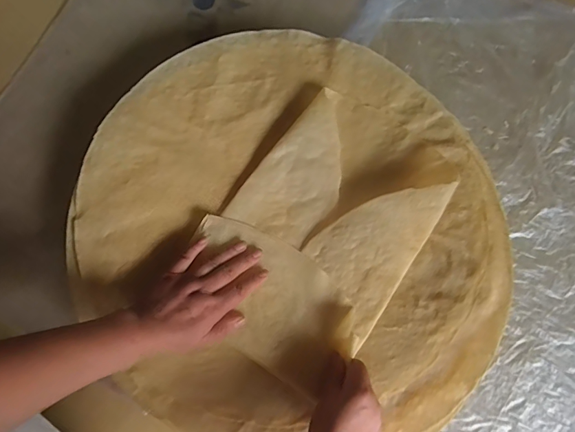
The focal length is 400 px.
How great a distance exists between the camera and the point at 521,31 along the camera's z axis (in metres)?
0.636

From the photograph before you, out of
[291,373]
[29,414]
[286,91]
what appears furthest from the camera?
[286,91]

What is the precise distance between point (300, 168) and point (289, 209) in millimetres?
58

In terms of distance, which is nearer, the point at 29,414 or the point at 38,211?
the point at 29,414

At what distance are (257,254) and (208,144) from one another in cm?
16.8

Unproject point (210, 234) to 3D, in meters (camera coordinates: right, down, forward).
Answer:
(-0.101, 0.025, 0.521)

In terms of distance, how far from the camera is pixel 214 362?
509 millimetres

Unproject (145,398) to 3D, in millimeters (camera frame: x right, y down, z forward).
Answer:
(-173, 222, 486)

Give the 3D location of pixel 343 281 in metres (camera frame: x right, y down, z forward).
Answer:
(0.074, 0.086, 0.526)

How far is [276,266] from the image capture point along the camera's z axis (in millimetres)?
535

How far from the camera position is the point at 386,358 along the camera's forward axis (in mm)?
508

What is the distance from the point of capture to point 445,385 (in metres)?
0.493

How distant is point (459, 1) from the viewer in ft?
2.117

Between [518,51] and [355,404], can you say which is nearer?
[355,404]

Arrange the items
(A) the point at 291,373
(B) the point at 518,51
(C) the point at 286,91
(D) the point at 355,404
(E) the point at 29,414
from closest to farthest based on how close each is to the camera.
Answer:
1. (E) the point at 29,414
2. (D) the point at 355,404
3. (A) the point at 291,373
4. (C) the point at 286,91
5. (B) the point at 518,51

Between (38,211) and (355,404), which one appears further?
(38,211)

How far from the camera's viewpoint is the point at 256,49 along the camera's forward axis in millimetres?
572

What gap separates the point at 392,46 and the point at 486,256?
1.160 ft

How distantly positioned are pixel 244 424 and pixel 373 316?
0.207m

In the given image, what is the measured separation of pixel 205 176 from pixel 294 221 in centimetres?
13.6

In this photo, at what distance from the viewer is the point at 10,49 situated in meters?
0.641

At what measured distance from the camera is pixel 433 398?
491mm

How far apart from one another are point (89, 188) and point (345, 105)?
363mm
